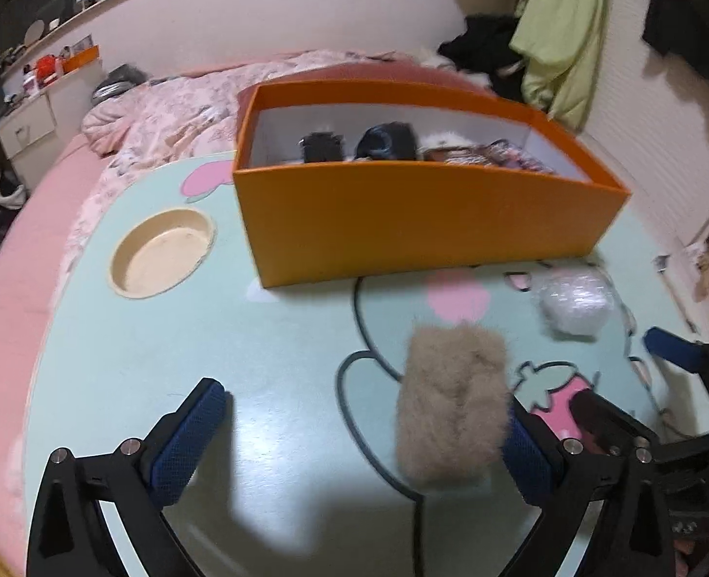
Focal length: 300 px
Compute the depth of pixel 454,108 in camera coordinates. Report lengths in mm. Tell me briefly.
From where the picture was taken, pixel 454,108 is about 196 millimeters away.
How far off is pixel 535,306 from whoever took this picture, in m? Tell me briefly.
The z-distance from the camera to pixel 535,306 is 0.151 meters.
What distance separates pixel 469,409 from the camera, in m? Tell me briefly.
Seen from the camera, pixel 469,409 lies at a depth of 0.082 meters.
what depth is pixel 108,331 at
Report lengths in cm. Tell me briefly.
In camera coordinates, pixel 108,331 has a depth of 12.2 centimeters.
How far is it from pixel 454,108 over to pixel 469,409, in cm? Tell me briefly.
The Euclidean distance from pixel 454,108 to pixel 469,409 measures 21.6 centimeters.
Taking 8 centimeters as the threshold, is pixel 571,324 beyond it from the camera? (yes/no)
Yes
